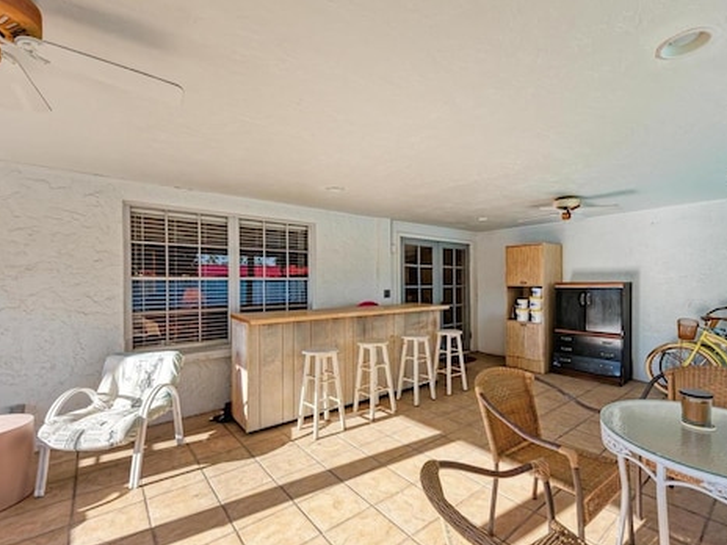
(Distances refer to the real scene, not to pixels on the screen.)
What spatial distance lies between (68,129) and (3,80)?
37.7 inches

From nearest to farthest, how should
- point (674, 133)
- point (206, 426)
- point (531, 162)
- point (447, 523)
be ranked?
point (447, 523) < point (674, 133) < point (531, 162) < point (206, 426)

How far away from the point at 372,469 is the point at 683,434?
6.61 ft

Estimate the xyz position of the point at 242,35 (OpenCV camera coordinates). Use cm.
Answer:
(-45, -90, 144)

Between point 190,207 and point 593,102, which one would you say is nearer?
point 593,102

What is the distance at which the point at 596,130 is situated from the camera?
2.11 metres

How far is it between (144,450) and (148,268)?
172 cm

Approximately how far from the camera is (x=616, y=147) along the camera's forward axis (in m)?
2.37

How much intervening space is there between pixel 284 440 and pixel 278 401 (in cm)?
39

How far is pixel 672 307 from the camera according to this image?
4.22 m

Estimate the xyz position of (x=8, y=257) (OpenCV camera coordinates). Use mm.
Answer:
(-2826, -109, 3195)

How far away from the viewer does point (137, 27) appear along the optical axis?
1.44m

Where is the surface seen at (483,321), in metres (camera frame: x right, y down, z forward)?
(2.39, 0.97, 6.60)

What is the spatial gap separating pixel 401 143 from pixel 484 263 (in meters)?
4.71

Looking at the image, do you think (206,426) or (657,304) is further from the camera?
(657,304)

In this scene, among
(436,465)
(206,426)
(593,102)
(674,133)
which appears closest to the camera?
(436,465)

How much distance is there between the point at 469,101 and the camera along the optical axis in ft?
6.00

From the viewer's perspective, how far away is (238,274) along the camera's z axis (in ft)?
14.2

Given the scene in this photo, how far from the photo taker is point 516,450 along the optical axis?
191 centimetres

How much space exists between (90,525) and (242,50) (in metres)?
2.76

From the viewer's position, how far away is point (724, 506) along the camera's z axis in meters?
1.97

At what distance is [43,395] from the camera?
10.9ft

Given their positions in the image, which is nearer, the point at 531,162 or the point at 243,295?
the point at 531,162
